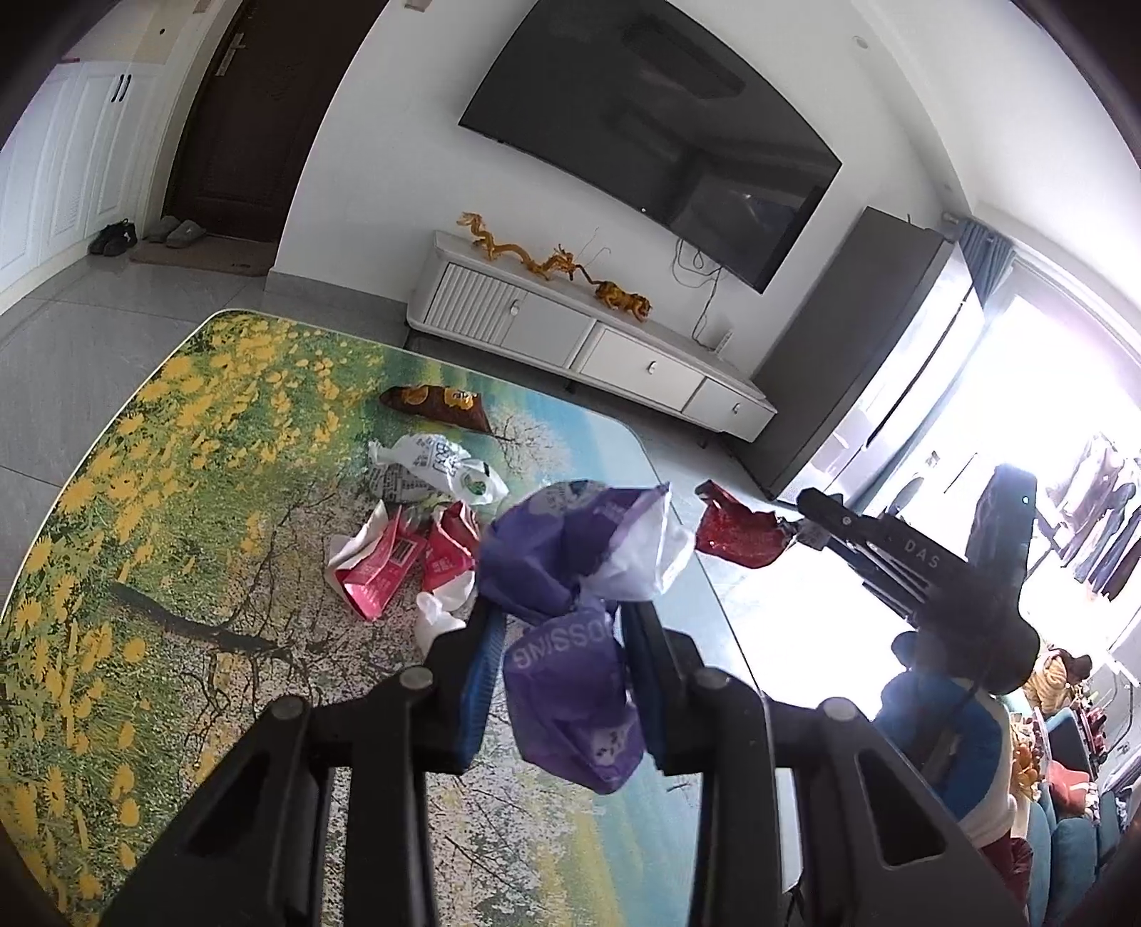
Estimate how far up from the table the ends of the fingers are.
15 cm
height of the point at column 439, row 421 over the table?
0 cm
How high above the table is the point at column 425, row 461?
5 cm
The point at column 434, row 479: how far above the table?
4 cm
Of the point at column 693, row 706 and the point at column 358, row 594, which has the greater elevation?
the point at column 693, row 706
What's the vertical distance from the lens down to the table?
24 cm
